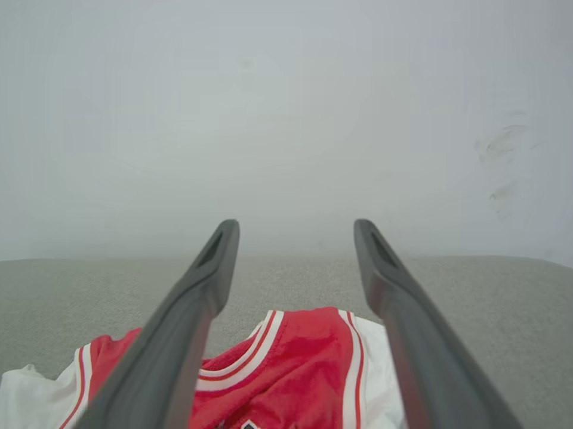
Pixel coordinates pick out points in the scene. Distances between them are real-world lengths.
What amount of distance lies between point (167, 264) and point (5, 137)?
21.54 inches

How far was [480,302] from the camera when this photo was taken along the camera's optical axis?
1.044 ft

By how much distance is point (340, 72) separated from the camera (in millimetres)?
489

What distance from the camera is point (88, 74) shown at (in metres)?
0.558

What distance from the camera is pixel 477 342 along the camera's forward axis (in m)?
0.270

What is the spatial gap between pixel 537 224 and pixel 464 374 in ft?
2.194

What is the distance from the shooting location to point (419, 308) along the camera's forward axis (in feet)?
0.230

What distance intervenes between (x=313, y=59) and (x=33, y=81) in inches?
22.58

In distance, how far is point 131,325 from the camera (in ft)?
1.110

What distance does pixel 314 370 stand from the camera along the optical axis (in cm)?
23.4

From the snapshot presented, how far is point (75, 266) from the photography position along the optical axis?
50.4cm

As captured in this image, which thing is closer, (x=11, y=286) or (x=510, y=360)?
(x=510, y=360)

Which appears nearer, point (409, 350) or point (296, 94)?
point (409, 350)

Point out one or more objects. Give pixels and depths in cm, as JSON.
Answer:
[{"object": "garment", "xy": [295, 364], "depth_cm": 24.5}]

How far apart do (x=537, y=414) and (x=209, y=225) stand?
0.595 m

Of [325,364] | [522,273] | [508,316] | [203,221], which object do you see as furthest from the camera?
[203,221]

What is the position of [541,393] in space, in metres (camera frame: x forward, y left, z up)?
(0.219, -0.206, -0.145)

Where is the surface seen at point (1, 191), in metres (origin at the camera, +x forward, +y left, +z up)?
(0.719, 0.719, 0.058)
